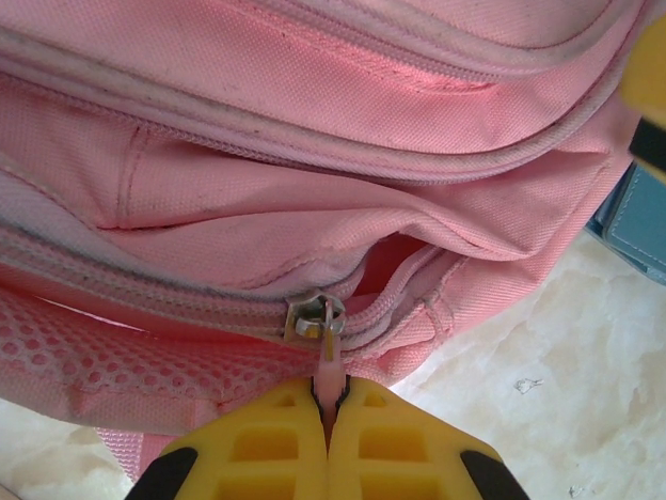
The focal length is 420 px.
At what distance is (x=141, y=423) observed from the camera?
0.288ft

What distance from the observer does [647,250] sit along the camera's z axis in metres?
0.182

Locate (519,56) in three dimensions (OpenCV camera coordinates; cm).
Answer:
(4.1, -4.3, 9.3)

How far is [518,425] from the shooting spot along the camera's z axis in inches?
7.57

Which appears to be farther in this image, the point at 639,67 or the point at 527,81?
the point at 527,81

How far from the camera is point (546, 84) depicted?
111mm

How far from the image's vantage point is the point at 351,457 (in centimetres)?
6.2

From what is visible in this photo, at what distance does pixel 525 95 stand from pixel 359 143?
0.049m

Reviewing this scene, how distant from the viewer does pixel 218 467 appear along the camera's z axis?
0.192ft

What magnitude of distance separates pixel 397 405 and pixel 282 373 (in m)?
0.029

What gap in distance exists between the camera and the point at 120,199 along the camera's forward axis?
8.9 centimetres

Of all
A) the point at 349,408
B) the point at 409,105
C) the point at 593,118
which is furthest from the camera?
the point at 593,118

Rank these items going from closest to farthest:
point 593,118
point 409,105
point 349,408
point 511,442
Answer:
point 349,408 < point 409,105 < point 593,118 < point 511,442

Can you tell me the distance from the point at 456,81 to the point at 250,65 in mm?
48

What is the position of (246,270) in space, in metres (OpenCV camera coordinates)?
(-0.020, 0.005, 0.094)

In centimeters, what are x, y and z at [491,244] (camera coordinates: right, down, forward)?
(4.1, -0.2, 11.1)

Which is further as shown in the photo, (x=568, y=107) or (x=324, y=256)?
(x=568, y=107)

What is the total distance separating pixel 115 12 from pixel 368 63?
4.9 centimetres

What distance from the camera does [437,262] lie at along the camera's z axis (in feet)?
0.380

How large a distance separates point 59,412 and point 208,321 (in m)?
0.034

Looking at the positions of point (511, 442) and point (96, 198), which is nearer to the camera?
point (96, 198)

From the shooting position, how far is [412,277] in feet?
0.373

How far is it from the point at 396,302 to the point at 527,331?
10.8 cm
